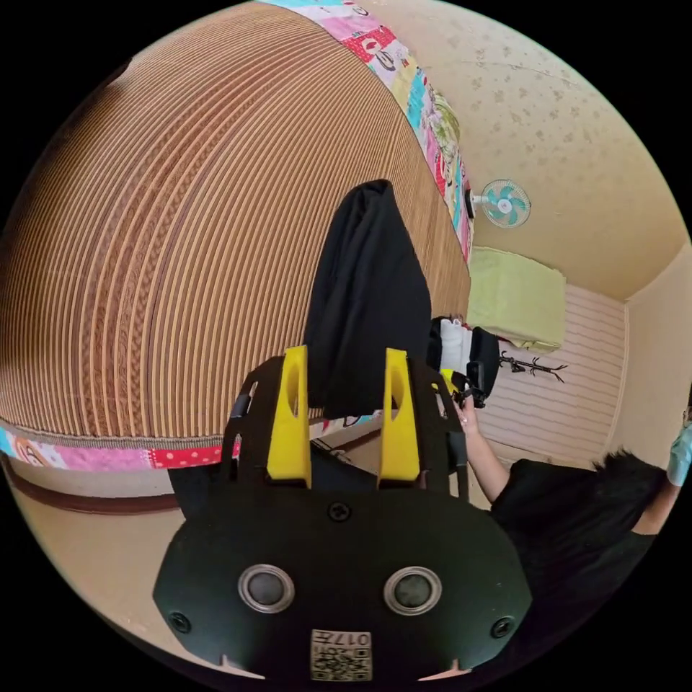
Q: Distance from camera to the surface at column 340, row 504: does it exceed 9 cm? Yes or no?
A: No.
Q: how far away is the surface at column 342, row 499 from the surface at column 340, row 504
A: 0.2 cm.
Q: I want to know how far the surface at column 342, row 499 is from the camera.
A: 4.8 cm.
